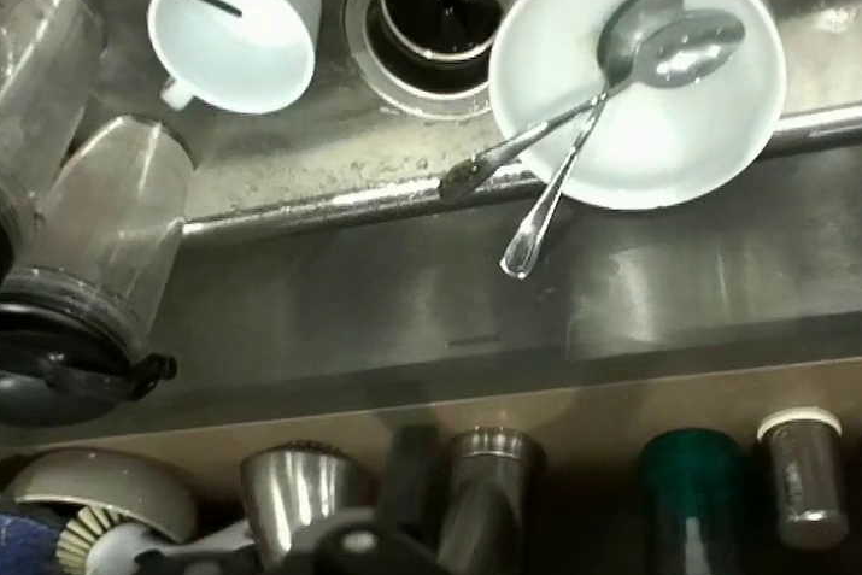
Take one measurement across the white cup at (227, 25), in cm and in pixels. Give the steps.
Physical size ≈ 8.6 cm
Edge pixels: (147, 25), (317, 25)
Size in the image = 317 − 147 = 170 px
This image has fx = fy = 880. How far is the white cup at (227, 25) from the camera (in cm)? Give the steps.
Depth = focal length × physical size / size in the image = 880 × 8.6 / 170 = 44.5 cm
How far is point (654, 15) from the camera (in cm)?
47.1
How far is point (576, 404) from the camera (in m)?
0.520
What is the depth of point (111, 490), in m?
0.576
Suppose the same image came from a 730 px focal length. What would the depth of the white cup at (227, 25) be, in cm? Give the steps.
Depth = focal length × physical size / size in the image = 730 × 8.6 / 170 = 36.9 cm
